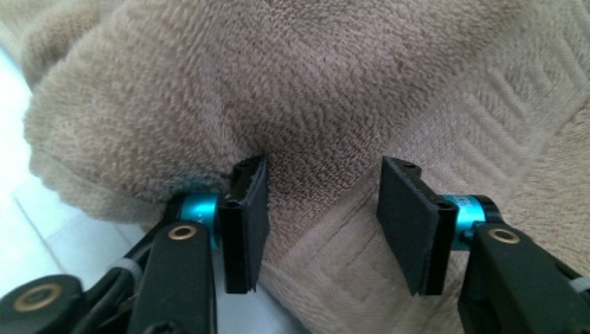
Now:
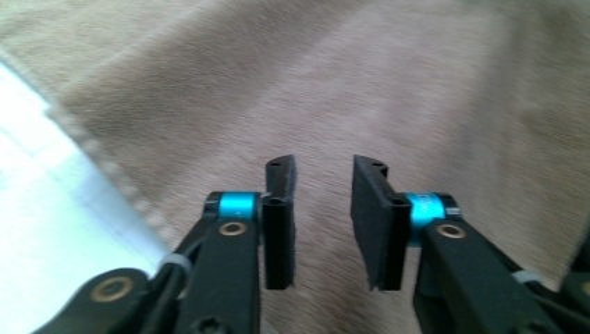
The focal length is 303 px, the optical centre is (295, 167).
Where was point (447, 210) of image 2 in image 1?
on the gripper
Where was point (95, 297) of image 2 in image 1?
on the gripper
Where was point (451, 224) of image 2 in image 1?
on the gripper
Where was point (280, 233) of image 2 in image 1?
on the gripper
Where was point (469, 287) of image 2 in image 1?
on the gripper
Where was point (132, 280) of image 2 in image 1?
on the gripper
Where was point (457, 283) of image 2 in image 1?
on the gripper
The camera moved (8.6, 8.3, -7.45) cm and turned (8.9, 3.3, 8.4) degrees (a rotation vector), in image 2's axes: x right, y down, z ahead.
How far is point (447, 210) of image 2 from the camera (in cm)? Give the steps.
In image 1: it moves with the camera, so can't triangulate
Depth ≈ 7.5 cm
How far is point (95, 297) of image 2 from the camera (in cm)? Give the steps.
In image 1: it moves with the camera, so can't triangulate
Depth ≈ 5.5 cm
